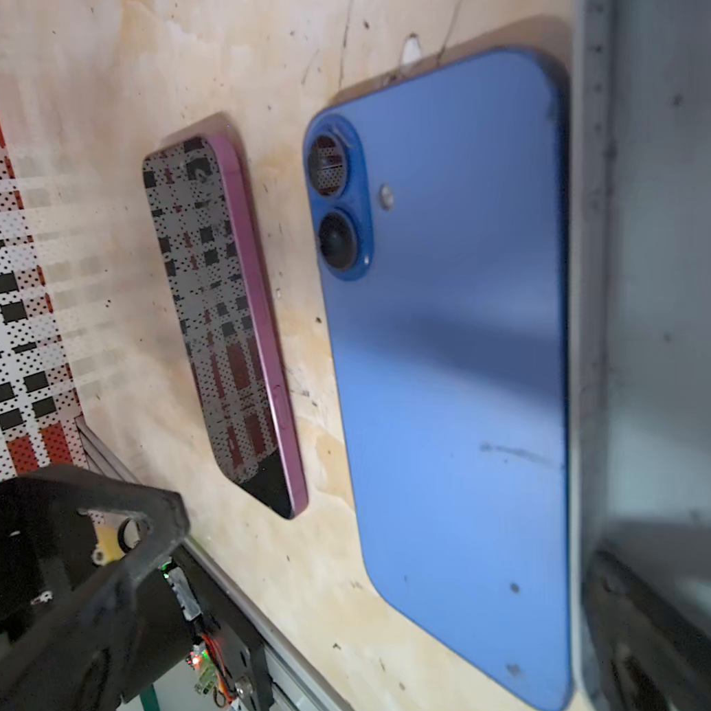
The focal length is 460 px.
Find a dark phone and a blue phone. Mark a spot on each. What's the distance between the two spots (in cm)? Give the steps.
Dark phone: pixel (226, 322), depth ≈ 18.4 cm
Blue phone: pixel (448, 366), depth ≈ 11.1 cm
Offset in the image plane ≈ 7.4 cm
Depth offset = 18.4 - 11.1 = 7.3 cm
Total distance = √(offset in the image plane² + depth offset²) = √(7.4² + 7.3²) = 10.4 cm
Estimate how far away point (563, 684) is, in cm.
11.1
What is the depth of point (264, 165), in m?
0.15
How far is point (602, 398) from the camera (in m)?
0.09
